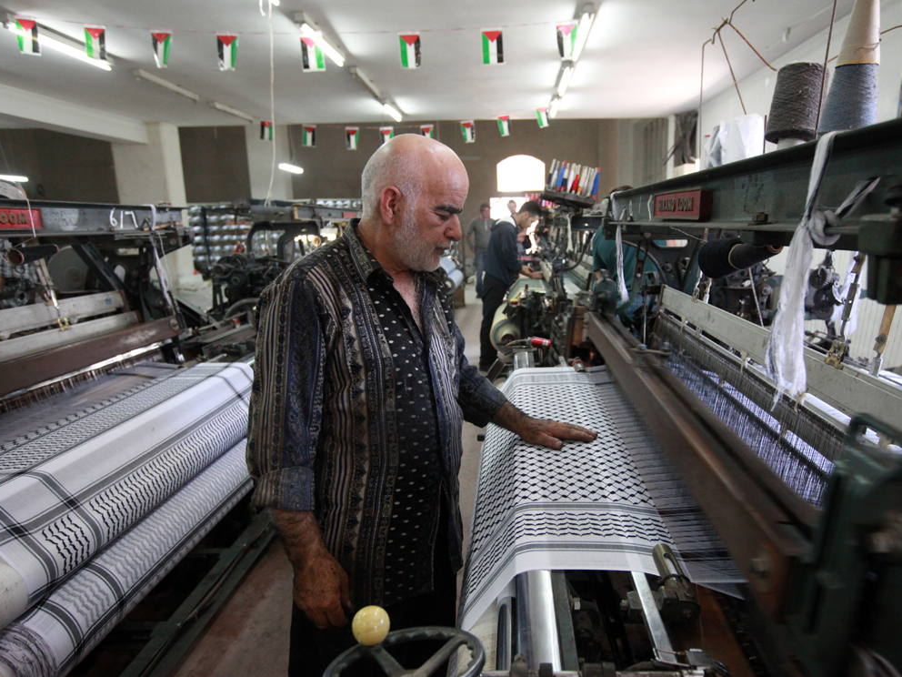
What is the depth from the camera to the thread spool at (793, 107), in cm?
153.1
